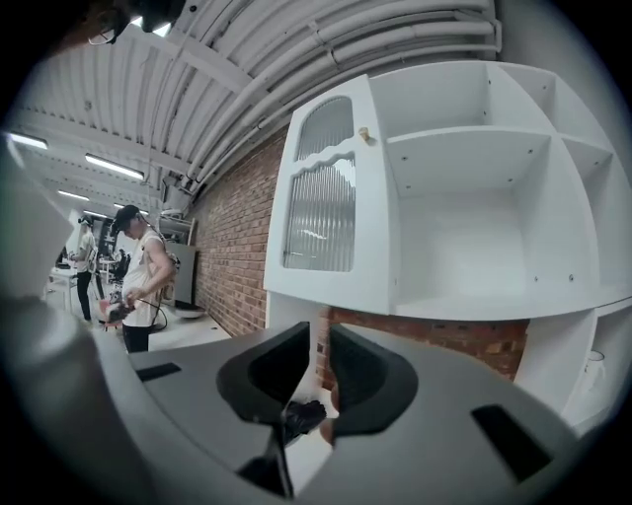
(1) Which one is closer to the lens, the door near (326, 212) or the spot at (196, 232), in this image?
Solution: door near (326, 212)
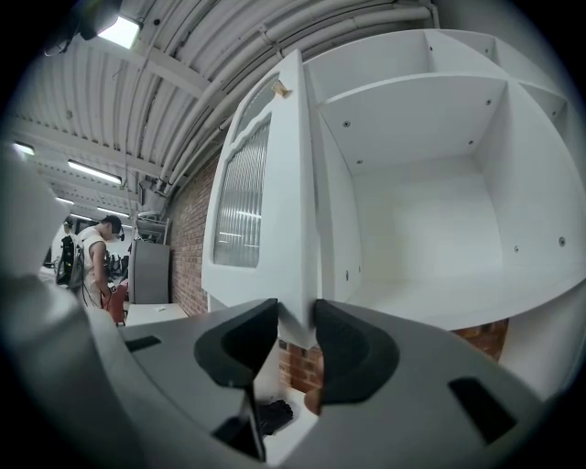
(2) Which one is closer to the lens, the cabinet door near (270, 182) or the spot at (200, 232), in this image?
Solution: cabinet door near (270, 182)
